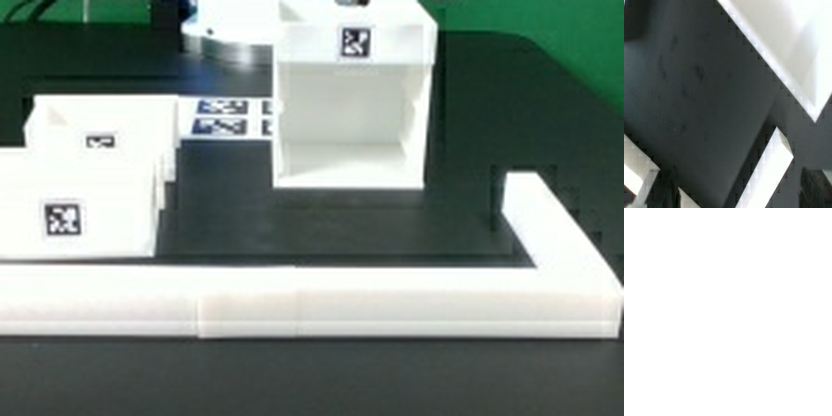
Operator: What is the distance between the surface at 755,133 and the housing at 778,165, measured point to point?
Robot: 4 cm
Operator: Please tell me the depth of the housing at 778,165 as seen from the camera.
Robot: 21 cm
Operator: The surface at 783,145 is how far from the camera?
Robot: 21 cm
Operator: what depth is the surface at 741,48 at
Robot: 21 cm
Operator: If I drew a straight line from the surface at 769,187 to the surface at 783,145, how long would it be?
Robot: 4 cm
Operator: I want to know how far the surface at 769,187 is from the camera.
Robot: 22 cm
